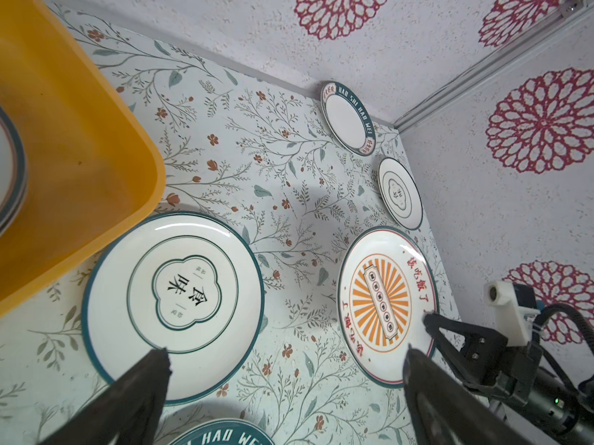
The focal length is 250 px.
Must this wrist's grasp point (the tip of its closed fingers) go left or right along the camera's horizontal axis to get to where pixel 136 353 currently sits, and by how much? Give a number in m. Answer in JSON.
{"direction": "left", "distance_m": 0.146}

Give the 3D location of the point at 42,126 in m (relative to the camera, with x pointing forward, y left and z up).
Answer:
(0.230, 0.250, 0.088)

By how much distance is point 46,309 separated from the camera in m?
0.202

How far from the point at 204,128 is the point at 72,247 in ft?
0.690

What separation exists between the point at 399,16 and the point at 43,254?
62.7 centimetres

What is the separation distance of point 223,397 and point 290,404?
0.090 m

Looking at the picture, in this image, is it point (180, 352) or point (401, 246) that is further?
point (401, 246)

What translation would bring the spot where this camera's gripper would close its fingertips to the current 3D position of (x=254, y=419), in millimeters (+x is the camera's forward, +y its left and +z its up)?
(187, 44, -159)

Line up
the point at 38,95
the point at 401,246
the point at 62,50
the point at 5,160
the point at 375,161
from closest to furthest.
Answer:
the point at 5,160 → the point at 62,50 → the point at 38,95 → the point at 401,246 → the point at 375,161

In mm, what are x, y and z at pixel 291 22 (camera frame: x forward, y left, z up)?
(428, 10, 326)

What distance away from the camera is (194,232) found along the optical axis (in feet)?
0.950

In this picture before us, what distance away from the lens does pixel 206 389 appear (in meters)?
0.245

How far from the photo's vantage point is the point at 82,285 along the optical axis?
8.72 inches

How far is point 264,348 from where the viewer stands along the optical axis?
1.025 feet

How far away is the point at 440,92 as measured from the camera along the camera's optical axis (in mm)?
720

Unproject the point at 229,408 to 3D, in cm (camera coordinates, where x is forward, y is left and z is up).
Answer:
(26.9, 7.5, -19.0)

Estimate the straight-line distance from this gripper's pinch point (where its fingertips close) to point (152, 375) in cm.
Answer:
4.5

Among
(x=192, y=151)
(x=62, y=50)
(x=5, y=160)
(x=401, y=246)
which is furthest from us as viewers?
(x=401, y=246)

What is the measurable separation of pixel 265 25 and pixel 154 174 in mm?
348

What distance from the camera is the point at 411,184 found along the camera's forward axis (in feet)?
2.236

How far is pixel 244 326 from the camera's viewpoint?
0.962 ft

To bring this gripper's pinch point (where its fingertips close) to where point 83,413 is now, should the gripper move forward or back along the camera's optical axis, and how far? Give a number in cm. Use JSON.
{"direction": "back", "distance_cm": 3.2}

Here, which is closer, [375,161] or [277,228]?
[277,228]

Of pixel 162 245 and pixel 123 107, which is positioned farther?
pixel 162 245

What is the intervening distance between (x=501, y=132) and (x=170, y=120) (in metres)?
0.759

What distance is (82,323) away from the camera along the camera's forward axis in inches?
7.87

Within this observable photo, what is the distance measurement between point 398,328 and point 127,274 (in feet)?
1.058
